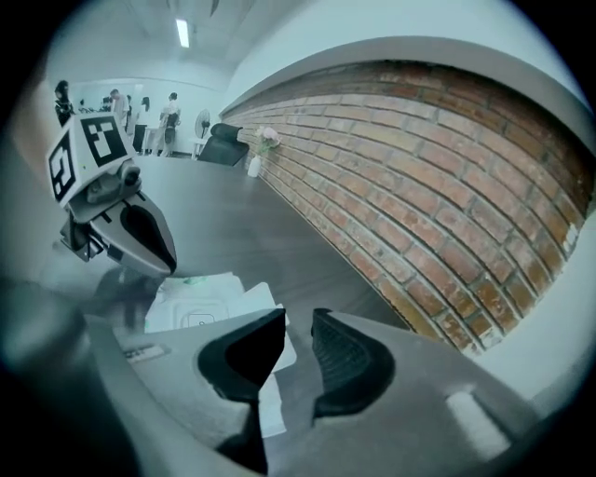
Between the surface at (265, 238) and the surface at (193, 229), the one more in the foreground is the surface at (193, 229).
The scene depth at the surface at (303, 238) is 443 millimetres.
How much farther the surface at (311, 182) is than the surface at (357, 279) from the camera: 187 millimetres.
The scene depth at the surface at (216, 285) is 161 millimetres.
The estimated depth of the surface at (329, 142) from the camera is 479 millimetres.
